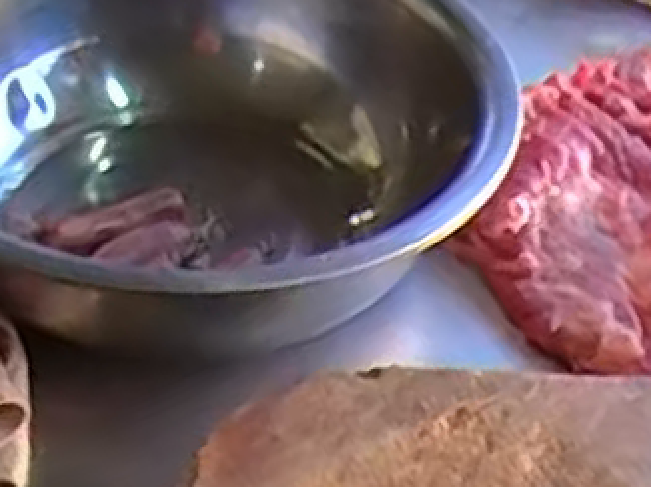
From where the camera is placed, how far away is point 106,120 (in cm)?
86.2

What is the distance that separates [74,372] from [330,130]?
0.217 metres

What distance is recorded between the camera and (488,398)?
59.4cm

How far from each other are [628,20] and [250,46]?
39.3cm

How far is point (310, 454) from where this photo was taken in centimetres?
55.8

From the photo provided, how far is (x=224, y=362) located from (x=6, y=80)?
0.245m

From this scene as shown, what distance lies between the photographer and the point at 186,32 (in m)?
0.815

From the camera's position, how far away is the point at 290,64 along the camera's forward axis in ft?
2.706

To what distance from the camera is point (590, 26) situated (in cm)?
107.4

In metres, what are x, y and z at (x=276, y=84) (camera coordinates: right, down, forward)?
(-0.032, -0.103, 0.845)

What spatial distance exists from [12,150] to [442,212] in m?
0.330

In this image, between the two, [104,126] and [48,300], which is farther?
[104,126]

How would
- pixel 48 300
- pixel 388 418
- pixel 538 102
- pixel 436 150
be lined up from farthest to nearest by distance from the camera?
1. pixel 538 102
2. pixel 436 150
3. pixel 48 300
4. pixel 388 418

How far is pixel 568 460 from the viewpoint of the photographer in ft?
1.877

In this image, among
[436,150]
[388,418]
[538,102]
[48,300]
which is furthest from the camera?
[538,102]

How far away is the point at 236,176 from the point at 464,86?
178 millimetres

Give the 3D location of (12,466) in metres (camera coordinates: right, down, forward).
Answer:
(-0.157, 0.112, 0.641)

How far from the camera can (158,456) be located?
0.713 metres

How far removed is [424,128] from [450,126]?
0.68 inches

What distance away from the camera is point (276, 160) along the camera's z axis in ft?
2.672

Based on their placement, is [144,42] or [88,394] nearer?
[88,394]

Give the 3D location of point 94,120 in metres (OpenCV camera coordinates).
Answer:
(-0.154, -0.082, 0.862)

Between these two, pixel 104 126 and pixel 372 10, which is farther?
pixel 104 126
